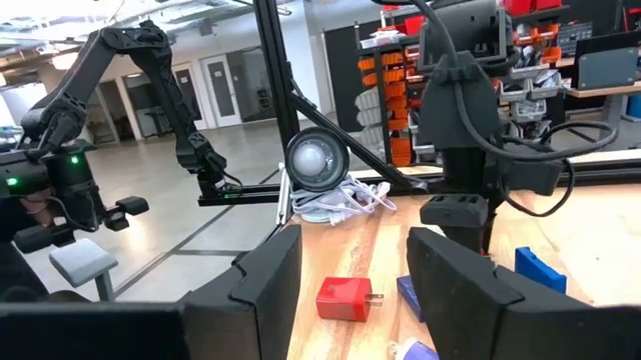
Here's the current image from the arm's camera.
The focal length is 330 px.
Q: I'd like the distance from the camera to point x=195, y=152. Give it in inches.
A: Depth: 29.7 in.
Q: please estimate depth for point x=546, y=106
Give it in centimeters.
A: About 199.7 cm from the camera.
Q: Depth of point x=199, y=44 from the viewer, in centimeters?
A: Its depth is about 512.2 cm.
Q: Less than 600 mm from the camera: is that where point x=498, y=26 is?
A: yes
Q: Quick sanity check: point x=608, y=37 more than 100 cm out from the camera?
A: yes
